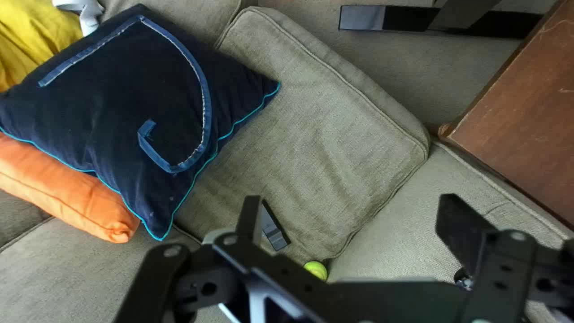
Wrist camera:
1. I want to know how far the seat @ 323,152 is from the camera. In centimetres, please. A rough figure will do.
78cm.
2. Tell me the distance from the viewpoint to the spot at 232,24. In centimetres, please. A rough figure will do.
78cm.
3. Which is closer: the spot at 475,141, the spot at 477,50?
The spot at 475,141.
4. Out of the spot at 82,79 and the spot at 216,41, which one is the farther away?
The spot at 216,41.
